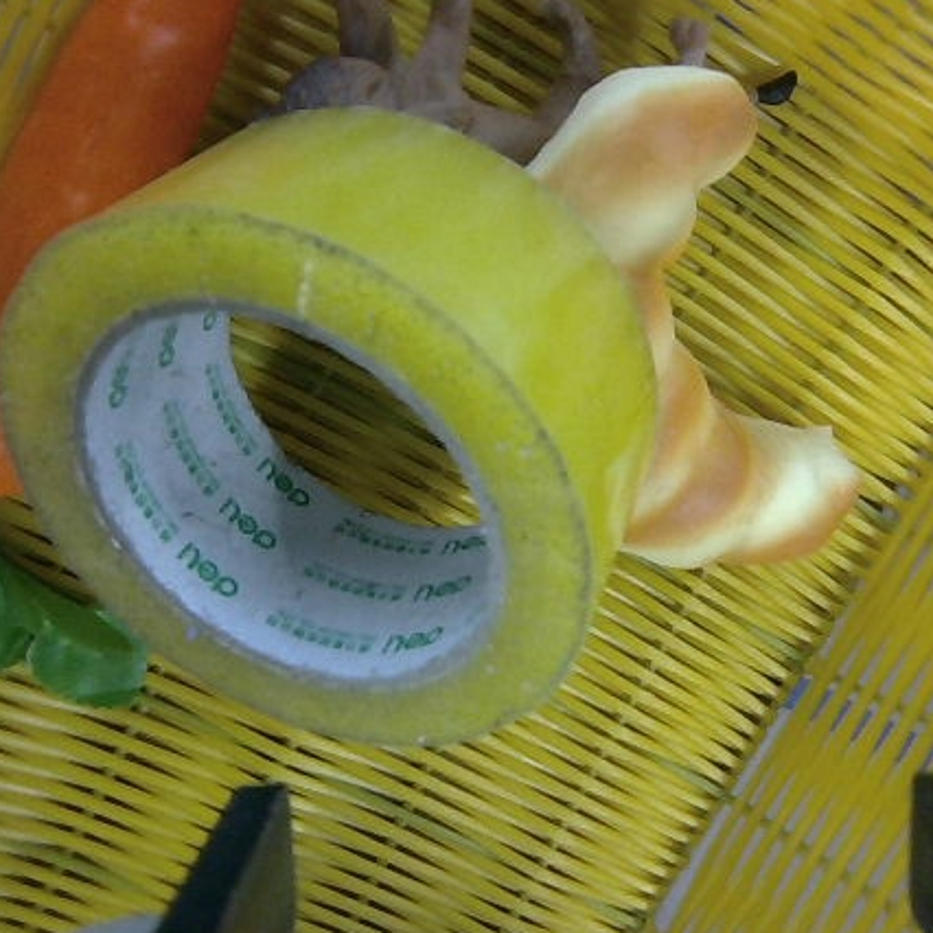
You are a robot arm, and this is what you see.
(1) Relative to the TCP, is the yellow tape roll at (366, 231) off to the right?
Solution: No
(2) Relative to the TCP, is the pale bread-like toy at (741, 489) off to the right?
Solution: Yes
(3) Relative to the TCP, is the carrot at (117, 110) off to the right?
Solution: No
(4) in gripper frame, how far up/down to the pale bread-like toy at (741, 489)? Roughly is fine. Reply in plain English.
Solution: The up/down offset of the pale bread-like toy at (741, 489) from the tool axis, in the gripper frame, is 4 cm up.
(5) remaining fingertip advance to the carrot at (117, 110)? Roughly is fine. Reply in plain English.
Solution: Ignoring sideways offset, the carrot at (117, 110) is ahead of the fingertips along the tool axis by 5 cm.
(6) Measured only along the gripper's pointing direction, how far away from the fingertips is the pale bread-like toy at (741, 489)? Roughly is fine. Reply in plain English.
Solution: Along where the gripper points, the separation between its tips and the pale bread-like toy at (741, 489) is 7 cm.
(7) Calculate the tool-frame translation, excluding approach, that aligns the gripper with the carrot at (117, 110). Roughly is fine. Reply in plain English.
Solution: The alignment correction needed for the carrot at (117, 110) in the gripper frame is 9 cm left and 12 cm up.
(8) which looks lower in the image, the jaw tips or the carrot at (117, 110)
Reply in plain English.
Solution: The jaw tips are lower in the image.
